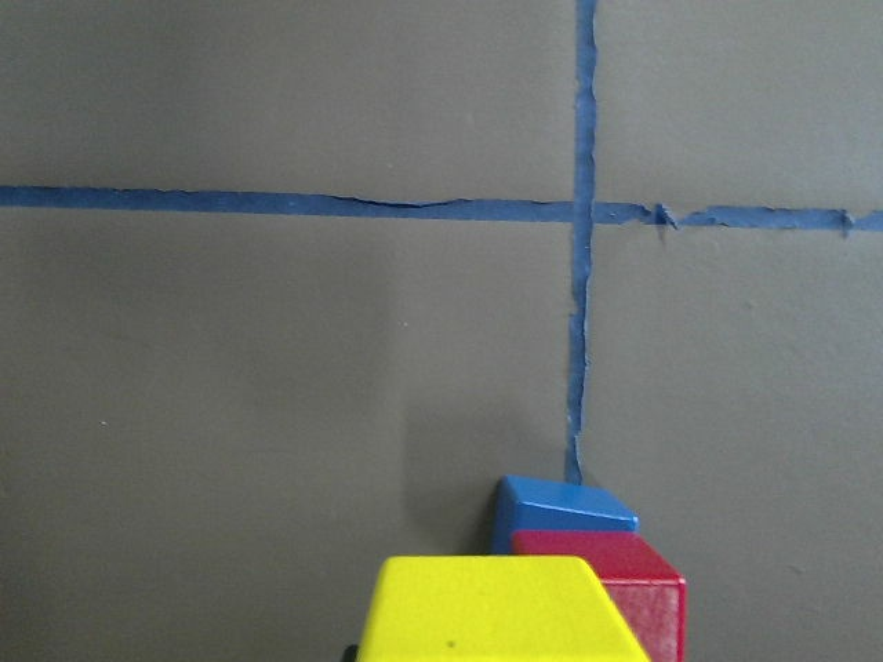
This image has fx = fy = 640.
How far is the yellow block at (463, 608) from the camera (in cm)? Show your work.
True span ≈ 5.1 cm
Edges: (370, 608), (616, 608)
Apparent span = 616 - 370 = 246 px
Distance = focal length * true span / apparent span = 640 * 5.1 / 246 = 13.3 cm
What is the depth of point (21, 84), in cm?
29.4
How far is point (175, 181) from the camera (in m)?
0.29
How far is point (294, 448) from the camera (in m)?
0.30
